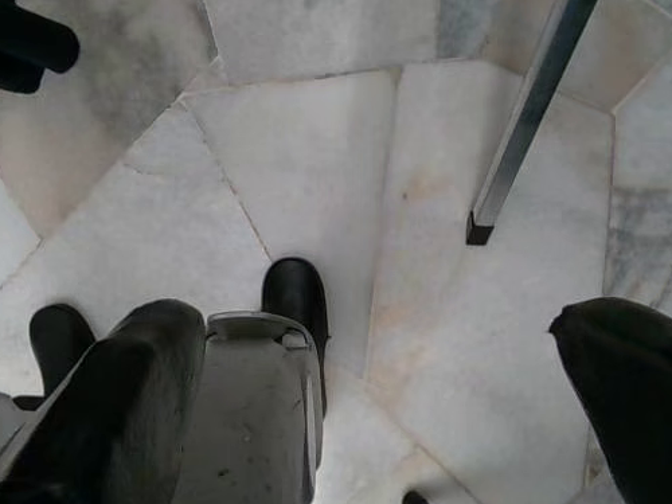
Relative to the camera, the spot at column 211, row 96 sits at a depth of 59.6 cm.
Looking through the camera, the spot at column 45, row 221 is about 60.5 cm away.
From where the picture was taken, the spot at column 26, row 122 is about 59.3 cm away.
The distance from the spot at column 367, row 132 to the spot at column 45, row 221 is 38.2 cm.
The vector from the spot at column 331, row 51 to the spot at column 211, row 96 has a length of 14.0 cm.
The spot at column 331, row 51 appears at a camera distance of 59.3 cm.
